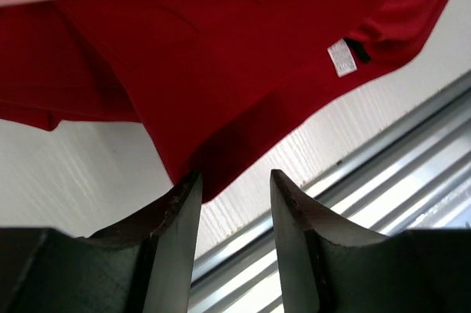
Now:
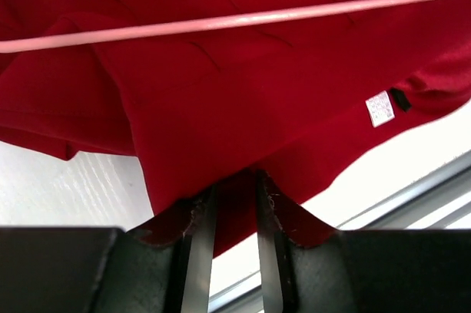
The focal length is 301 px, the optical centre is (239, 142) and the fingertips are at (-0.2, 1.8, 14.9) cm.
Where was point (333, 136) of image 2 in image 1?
[302, 84]
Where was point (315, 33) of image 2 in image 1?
out of view
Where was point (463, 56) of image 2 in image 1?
[410, 4]
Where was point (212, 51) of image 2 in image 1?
[184, 10]
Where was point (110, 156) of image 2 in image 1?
[93, 123]
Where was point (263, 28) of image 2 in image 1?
out of view
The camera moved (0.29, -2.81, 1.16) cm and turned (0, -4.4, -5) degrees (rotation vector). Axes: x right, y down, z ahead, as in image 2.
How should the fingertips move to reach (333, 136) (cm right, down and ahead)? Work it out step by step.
Match in image 1: (302, 84)
Lens distortion: small
With the camera's turn undone = (302, 84) rotated by (0, 4.4, 5) degrees = (332, 90)
Parallax in y = 90 − 136 = -46 px
Pixels from centre = 90 − 142 = -52 px
Depth = (focal length × move down − pixels from centre × move ahead) ÷ parallax = (301 × (-2.81) − (-52) × 1.16) ÷ (-46) = (-845.81 − (-60.32)) ÷ (-46) = -785.49 ÷ (-46) = 17.1 cm
Right of the camera = (x − centre x) × depth ÷ focal length = (333 − 239) × 17.1 ÷ 301 = 5.3 cm
Down from the camera = (y − centre y) × depth ÷ focal length = (136 − 142) × 17.1 ÷ 301 = -0.3 cm
Offset = (right, down, depth) − fingertips = (5.3, -0.3, 17.1) − (-0.2, 1.8, 14.9) = (5.5, -2.1, 2.2) cm
Between the fingers? no
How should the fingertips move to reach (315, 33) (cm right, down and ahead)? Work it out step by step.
Match in image 1: out of view, so can't triangulate
Depth by eye ≈ 16.0 cm
Right of the camera = (x − centre x) × depth ÷ focal length = (315 − 239) × 16.0 ÷ 301 = 4.0 cm
Down from the camera = (y − centre y) × depth ÷ focal length = (33 − 142) × 16.0 ÷ 301 = -5.8 cm
Offset = (right, down, depth) − fingertips = (4.0, -5.8, 16.0) − (-0.2, 1.8, 14.9) = (4.2, -7.6, 1.1) cm
Between the fingers? no
